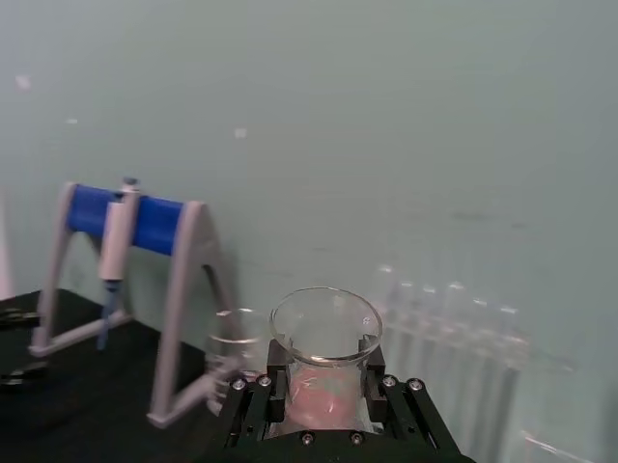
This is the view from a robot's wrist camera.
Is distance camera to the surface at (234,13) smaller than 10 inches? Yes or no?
No.
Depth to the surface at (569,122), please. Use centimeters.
32.6 centimeters.
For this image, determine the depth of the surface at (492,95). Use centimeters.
35.3 centimeters.
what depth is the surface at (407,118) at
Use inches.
15.7 inches.
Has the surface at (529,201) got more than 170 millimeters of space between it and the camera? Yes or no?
Yes.
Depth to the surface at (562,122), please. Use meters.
0.329 meters.
